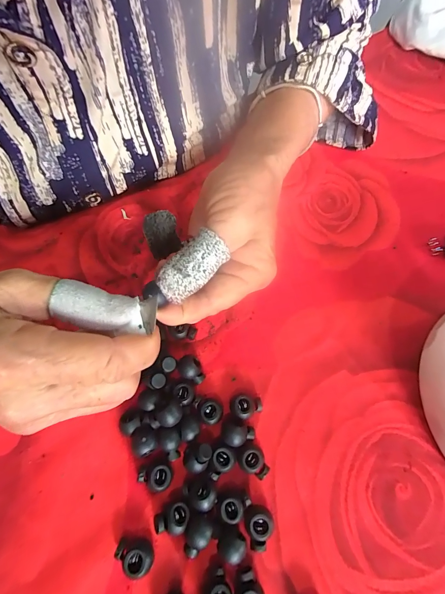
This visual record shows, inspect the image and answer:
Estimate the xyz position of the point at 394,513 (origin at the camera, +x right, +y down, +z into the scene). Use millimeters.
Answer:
(97, 122, 166)

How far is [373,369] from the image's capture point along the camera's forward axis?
19.7cm

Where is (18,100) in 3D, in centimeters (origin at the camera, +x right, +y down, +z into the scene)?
(-11.1, -10.7, 16.1)

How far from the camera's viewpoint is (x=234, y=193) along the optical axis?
161mm

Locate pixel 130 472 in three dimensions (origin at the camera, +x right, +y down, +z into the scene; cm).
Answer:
(-5.3, 10.1, 17.0)

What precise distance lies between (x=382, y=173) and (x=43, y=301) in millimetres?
280

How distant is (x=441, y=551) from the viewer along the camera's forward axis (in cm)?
16.0

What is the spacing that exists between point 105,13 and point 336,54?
0.571 ft

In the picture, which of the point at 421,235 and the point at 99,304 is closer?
the point at 99,304

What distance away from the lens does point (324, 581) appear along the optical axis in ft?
0.51

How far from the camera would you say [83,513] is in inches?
6.34

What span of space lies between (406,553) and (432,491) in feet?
0.12

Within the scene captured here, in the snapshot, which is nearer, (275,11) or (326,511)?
(326,511)

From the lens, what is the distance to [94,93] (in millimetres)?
166

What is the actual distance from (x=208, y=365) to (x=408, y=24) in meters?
0.40

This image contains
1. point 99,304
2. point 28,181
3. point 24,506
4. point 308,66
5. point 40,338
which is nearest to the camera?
point 40,338

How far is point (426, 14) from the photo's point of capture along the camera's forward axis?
29.3cm

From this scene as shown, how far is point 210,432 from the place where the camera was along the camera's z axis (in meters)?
0.18

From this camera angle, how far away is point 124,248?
0.23m

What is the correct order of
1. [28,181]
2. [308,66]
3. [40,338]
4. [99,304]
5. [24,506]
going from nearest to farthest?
1. [40,338]
2. [99,304]
3. [24,506]
4. [28,181]
5. [308,66]

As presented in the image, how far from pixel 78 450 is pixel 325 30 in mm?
331

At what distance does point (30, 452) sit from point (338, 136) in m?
0.34

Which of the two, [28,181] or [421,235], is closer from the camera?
[28,181]
